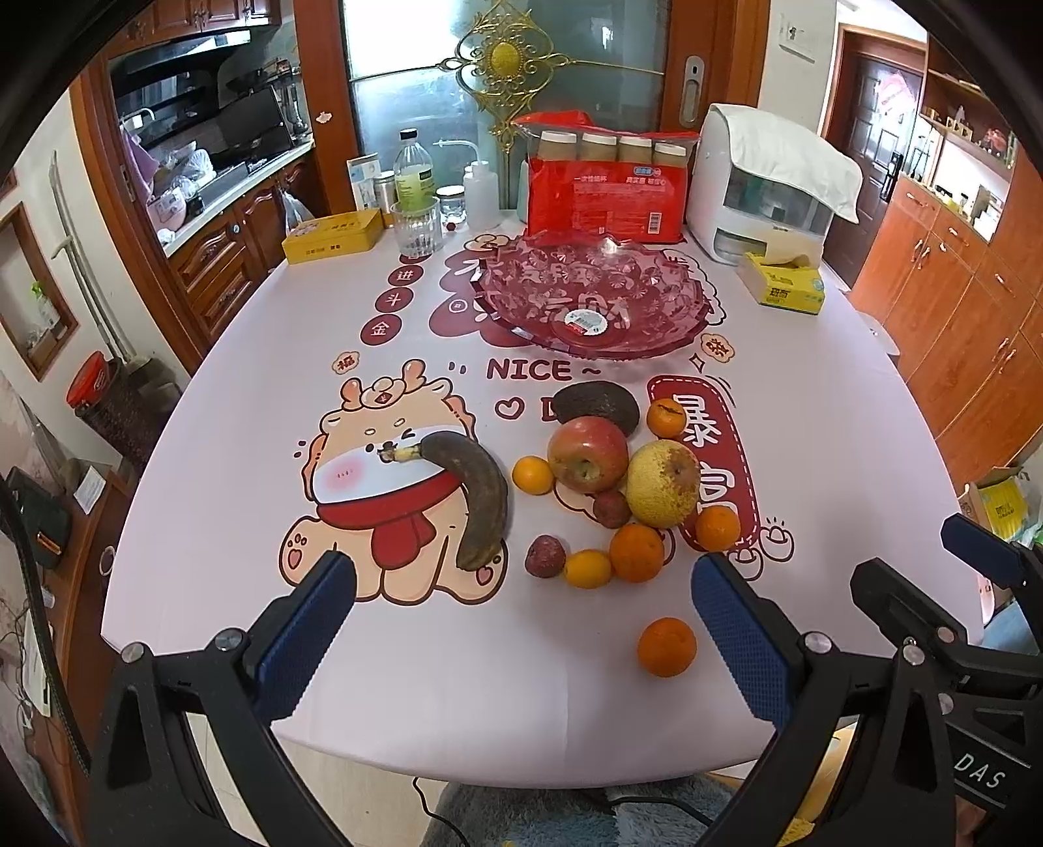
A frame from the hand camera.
Roughly where is the apple relative to the camera, in centimeters? Use x forward, y left, z up for the axes and give x, y, z.
[30.4, -5.3, -1.2]

Estimate the offset from the camera to the avocado in centimeters, expressed along x forward, y left, z up.
[34.8, -7.1, 3.8]

Relative to the camera, where is the blackened banana? Axes are x forward, y left, z up; units are centimeters.
[34.2, 5.9, -0.8]

